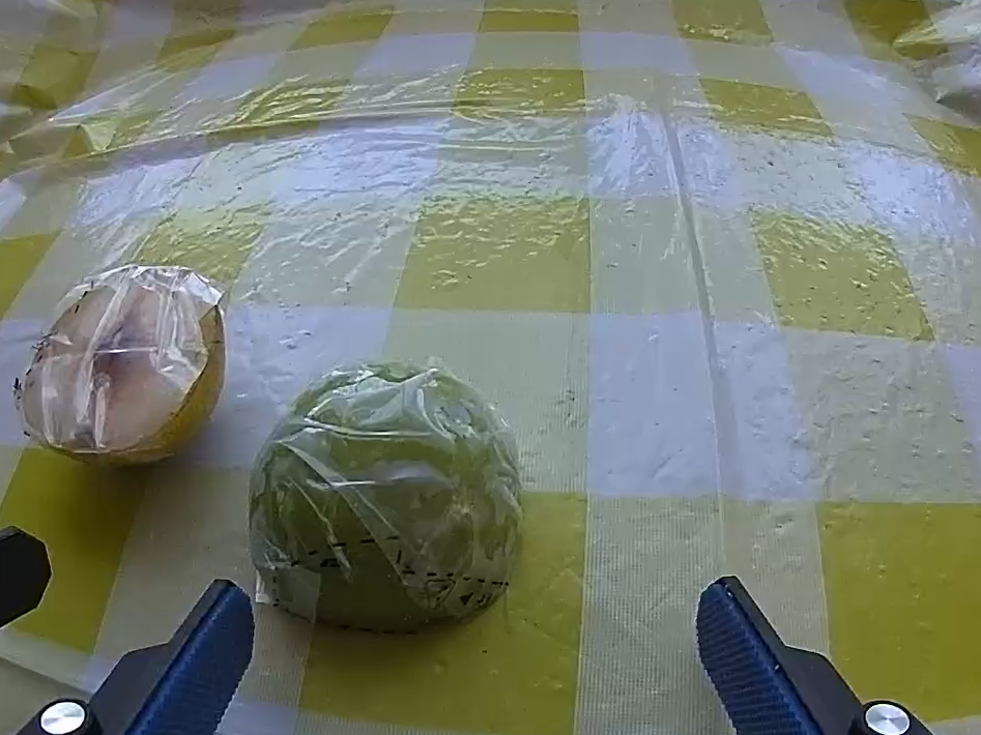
Q1. Judging by the image, how wide do you think the wrapped green fruit is?
(A) 0.05 metres
(B) 0.04 metres
(C) 0.08 metres
A1. (A) 0.05 metres

Q2. what is distance between the round table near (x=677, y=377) and the wrapped green fruit near (x=385, y=495)
(A) 0.09 metres
(B) 0.18 metres
A2. (A) 0.09 metres

Q3. closer one? the round table / the wrapped green fruit
(A) the wrapped green fruit
(B) the round table
A3. (A) the wrapped green fruit

